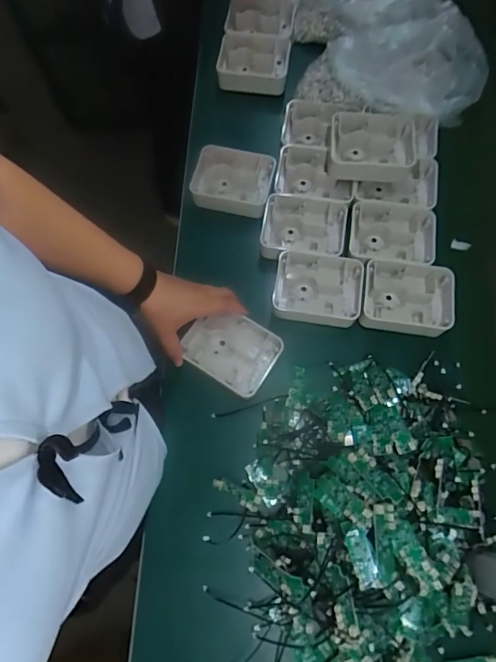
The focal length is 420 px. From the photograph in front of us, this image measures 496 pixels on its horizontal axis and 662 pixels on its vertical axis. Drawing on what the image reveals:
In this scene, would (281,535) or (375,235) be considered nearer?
(281,535)

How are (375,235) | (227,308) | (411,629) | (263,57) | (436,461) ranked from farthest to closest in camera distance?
1. (263,57)
2. (375,235)
3. (227,308)
4. (436,461)
5. (411,629)

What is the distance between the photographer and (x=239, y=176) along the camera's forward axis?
0.69 m

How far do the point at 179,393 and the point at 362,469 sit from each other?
10.58 inches

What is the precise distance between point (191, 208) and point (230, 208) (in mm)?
68

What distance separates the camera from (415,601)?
0.45 m

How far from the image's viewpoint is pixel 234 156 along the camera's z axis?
2.218 feet

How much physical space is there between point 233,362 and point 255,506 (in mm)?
195

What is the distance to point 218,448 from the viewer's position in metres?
0.58

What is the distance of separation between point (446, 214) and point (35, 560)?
67.6cm

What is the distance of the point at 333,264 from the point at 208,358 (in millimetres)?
236

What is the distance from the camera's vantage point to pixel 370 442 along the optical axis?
508 millimetres

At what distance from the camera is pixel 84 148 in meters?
1.51

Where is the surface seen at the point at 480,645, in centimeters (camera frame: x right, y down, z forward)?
(27.4, 37.1, 49.0)

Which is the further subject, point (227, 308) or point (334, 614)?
point (227, 308)

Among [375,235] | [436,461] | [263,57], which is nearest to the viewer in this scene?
[436,461]

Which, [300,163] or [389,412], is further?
[300,163]

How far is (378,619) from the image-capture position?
43.5cm

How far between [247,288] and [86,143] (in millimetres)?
1134

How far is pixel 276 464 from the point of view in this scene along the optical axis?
1.816 ft

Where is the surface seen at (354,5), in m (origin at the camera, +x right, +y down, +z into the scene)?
(0.179, -0.544, 0.695)

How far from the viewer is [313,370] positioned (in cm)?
60.1

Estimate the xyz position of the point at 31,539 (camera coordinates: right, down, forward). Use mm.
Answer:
(-111, 107, 213)
